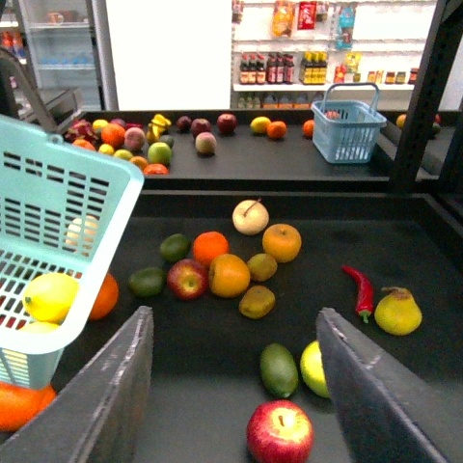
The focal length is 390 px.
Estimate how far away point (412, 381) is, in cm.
7.2
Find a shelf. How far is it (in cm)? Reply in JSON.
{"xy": [180, 386], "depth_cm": 59.2}
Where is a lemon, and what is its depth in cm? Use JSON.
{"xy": [398, 310], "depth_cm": 66.0}
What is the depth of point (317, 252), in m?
0.901
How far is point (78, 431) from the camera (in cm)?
6.1
